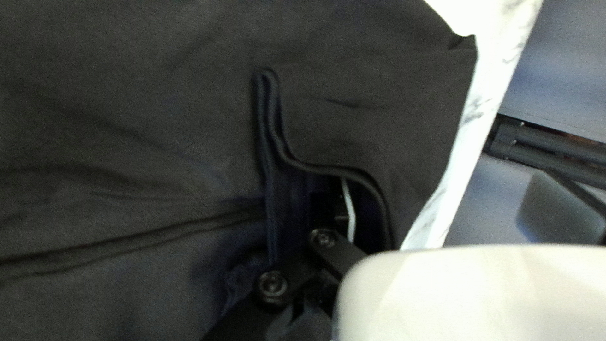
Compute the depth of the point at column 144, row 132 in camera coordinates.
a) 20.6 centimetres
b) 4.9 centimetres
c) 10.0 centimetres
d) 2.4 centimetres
c)
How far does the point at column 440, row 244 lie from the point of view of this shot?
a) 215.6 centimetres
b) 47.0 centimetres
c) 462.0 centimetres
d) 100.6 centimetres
b)
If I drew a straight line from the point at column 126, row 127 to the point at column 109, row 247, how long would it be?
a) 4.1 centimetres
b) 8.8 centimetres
a)
